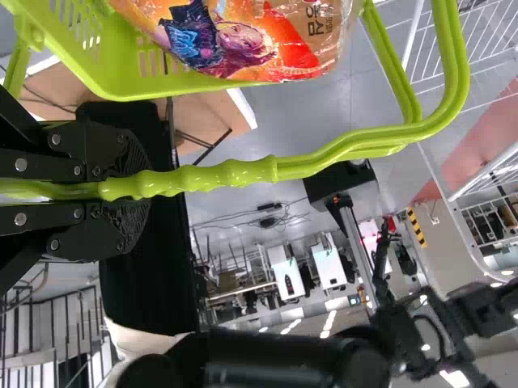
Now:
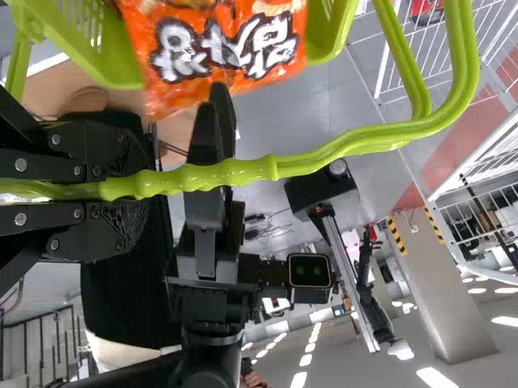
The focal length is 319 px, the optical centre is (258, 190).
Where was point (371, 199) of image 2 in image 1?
[390, 190]
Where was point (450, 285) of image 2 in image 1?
[467, 278]
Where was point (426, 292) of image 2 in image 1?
[445, 285]
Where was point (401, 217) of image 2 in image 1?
[421, 208]
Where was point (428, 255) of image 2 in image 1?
[449, 247]
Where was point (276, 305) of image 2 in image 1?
[291, 292]
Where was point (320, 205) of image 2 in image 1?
[337, 196]
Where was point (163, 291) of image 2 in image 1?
[182, 278]
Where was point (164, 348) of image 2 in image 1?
[178, 335]
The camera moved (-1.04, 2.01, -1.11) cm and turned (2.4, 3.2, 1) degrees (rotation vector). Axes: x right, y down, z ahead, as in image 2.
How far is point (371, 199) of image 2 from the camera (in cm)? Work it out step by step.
In image 1: (390, 190)
Lens distortion: small
With the camera's turn undone = (390, 190) rotated by (-2.4, -3.2, -1) degrees = (370, 201)
Shift in y = 201 - 199 = 2 px, too small to triangulate
Depth ~ 424.0 cm
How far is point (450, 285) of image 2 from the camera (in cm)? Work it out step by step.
In image 1: (467, 278)
Lens distortion: small
With the camera's turn undone = (467, 278) rotated by (-2.4, -3.2, -1) degrees = (446, 286)
Shift in x = 446 - 450 = -4 px, too small to triangulate
Depth ~ 518.3 cm
